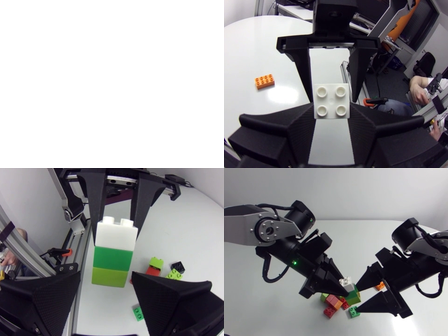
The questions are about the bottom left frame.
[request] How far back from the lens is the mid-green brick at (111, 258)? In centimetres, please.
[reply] 8.6 cm
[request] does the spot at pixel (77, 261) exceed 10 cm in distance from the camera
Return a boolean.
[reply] true
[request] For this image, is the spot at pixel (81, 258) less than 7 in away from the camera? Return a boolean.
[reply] false
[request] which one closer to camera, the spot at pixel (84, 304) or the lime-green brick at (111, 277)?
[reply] the lime-green brick at (111, 277)
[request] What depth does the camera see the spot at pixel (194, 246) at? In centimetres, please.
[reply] 28.4 cm
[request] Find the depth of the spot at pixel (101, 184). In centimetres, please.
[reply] 8.9 cm
